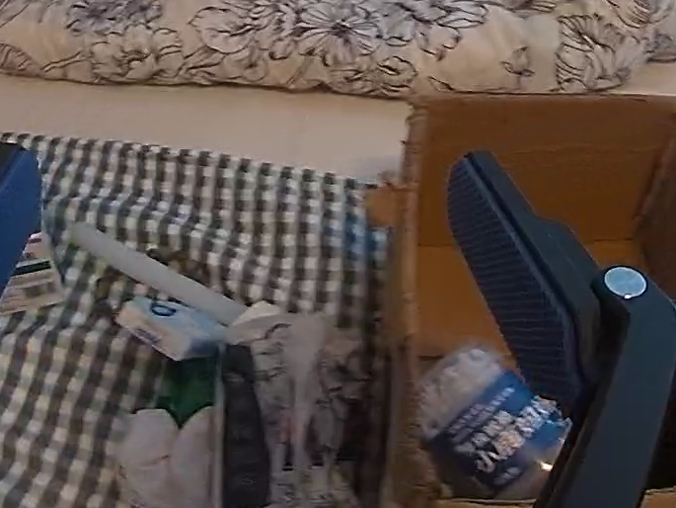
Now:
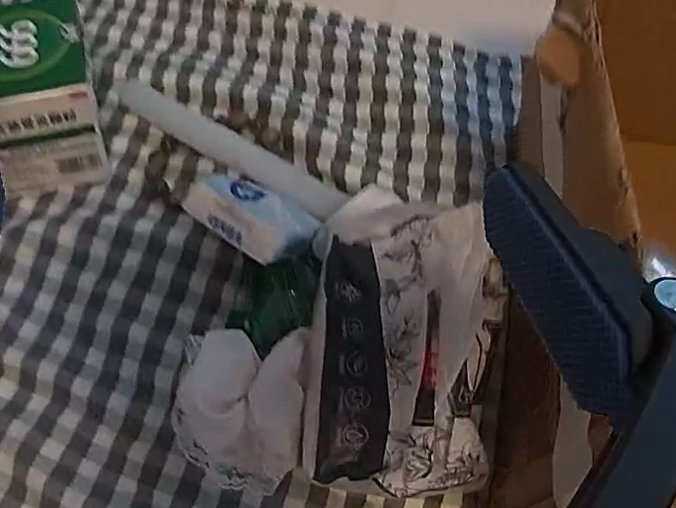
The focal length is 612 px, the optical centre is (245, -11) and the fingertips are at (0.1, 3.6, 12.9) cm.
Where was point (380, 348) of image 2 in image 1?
[259, 418]
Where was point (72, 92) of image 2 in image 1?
[31, 238]
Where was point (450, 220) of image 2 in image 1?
[303, 327]
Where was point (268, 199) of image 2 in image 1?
[180, 313]
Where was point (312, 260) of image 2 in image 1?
[219, 358]
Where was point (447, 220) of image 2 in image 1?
[301, 327]
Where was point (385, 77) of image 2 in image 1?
[284, 212]
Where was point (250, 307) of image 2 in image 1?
[174, 394]
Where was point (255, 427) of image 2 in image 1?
[175, 477]
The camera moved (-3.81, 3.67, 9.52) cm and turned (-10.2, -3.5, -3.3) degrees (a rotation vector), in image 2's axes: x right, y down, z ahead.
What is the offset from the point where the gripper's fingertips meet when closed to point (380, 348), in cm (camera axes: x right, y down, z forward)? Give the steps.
Match in image 1: (259, 418)
Lens distortion: too large to triangulate
Depth ≈ 19.9 cm
Right of the camera ≈ 5.1 cm
Down from the camera ≈ 13.6 cm
Offset = (right, down, depth) - fingertips = (5.1, 13.6, 19.9) - (0.1, 3.6, 12.9) = (5.0, 10.0, 7.0) cm
Between the fingers? no
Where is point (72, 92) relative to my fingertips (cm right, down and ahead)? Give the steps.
Match in image 1: (31, 238)
Lens distortion: too large to triangulate
Depth ≈ 29.3 cm
Right of the camera ≈ -8.6 cm
Down from the camera ≈ 5.1 cm
Offset = (right, down, depth) - fingertips = (-8.6, 5.1, 29.3) - (0.1, 3.6, 12.9) = (-8.7, 1.5, 16.4) cm
Between the fingers? no
